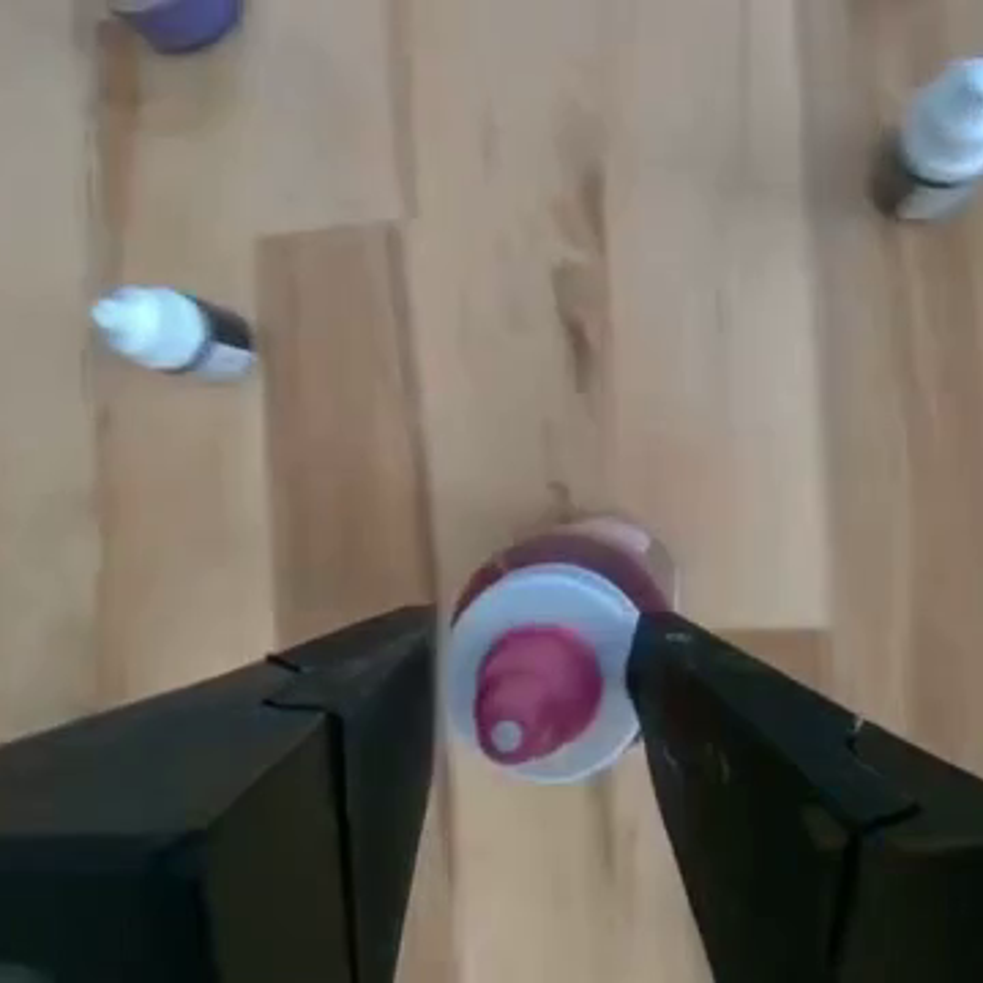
<question>Does the white cap at 154,326 sit on the left-hand side of the gripper in this picture? (yes/no)</question>
<answer>yes</answer>
<question>If the end effector travels 4 cm straight along where it's pointed, does it stop short of the white cap at 154,326? (yes/no)</question>
<answer>yes</answer>
